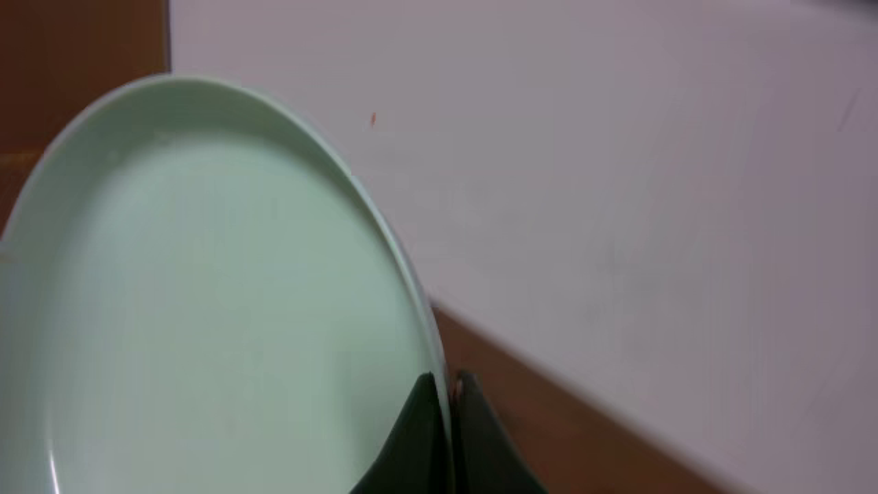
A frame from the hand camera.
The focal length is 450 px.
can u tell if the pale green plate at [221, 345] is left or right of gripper Left
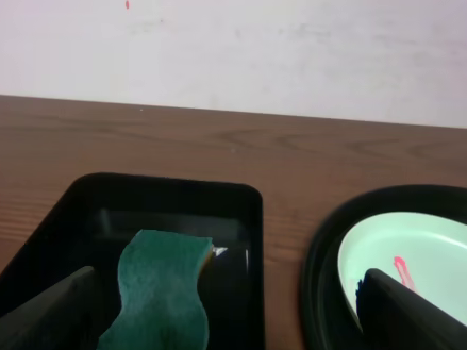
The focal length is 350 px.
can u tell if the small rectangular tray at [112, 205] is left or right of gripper Left
